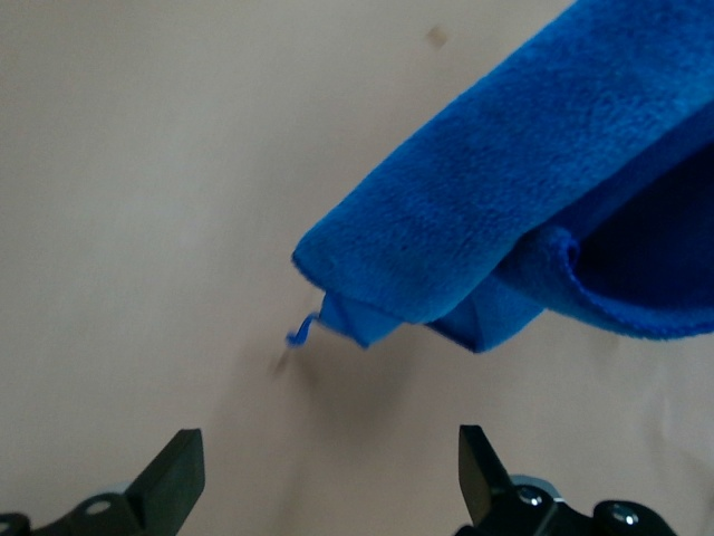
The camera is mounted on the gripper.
Please tell me the depth of pixel (684, 287) as seen from the camera. (in m) Digits only. -> 0.155
Pixel (334, 67) closer than 0.3 meters to the lens? Reply YES or NO. -> NO
Given pixel (183, 172) and pixel (189, 505), return the one closer to the camera. -> pixel (189, 505)
how far between pixel (492, 409) and pixel (189, 505)
(in m) Digits only. -> 0.377
what depth is pixel (492, 409) at
(in m) Digits only. -> 0.453
